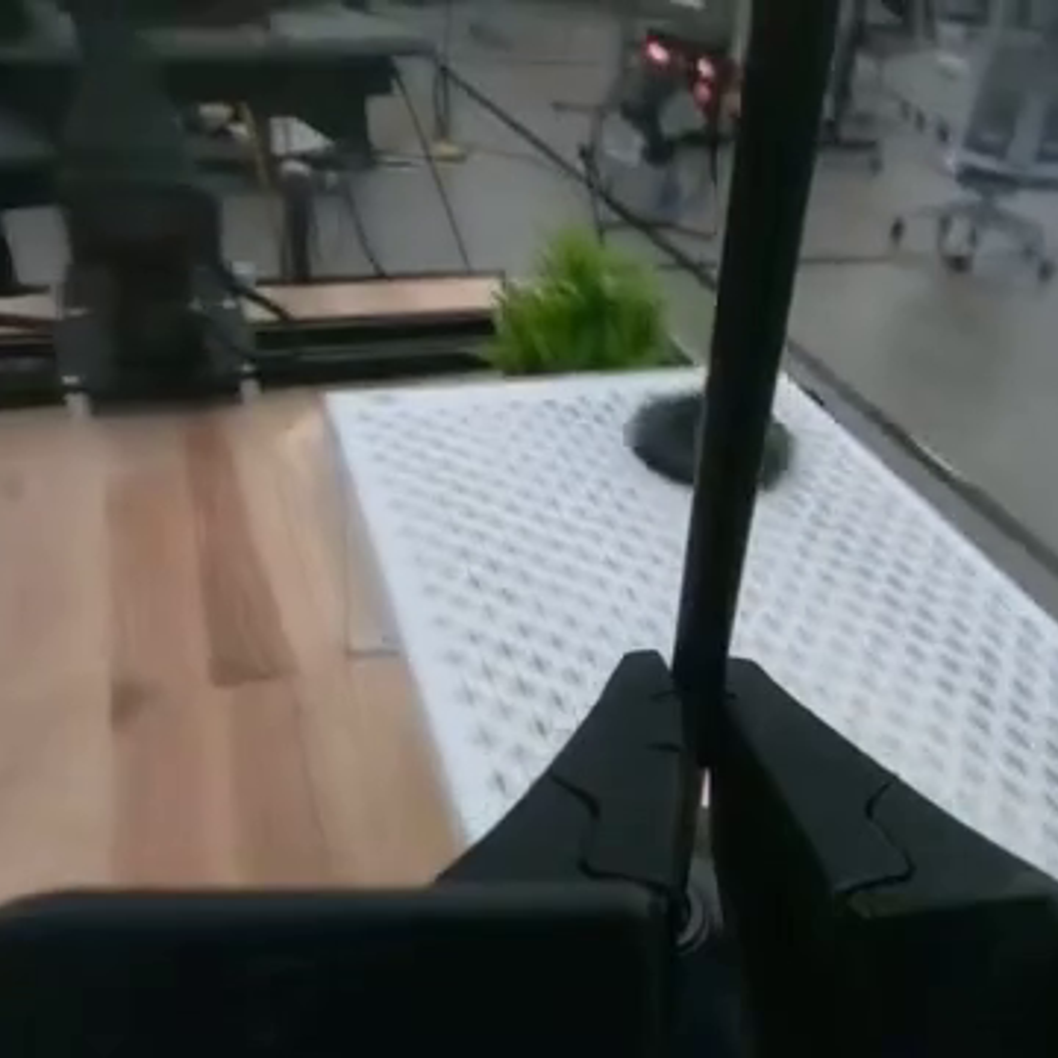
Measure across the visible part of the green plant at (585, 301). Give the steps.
Actual span ≈ 9.2 cm
Opposite edges: (498, 301), (662, 301)
Span in the image = 662 − 498 = 164 px
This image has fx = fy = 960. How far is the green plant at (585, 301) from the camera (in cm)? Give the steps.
Distance = focal length × actual span ÷ span in the image = 960 × 9.2 ÷ 164 = 53.9 cm
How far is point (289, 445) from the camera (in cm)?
61.5
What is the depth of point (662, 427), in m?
0.39
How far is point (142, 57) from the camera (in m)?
0.55
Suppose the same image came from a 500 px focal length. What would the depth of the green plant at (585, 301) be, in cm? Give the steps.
Distance = focal length × actual span ÷ span in the image = 500 × 9.2 ÷ 164 = 28.0 cm
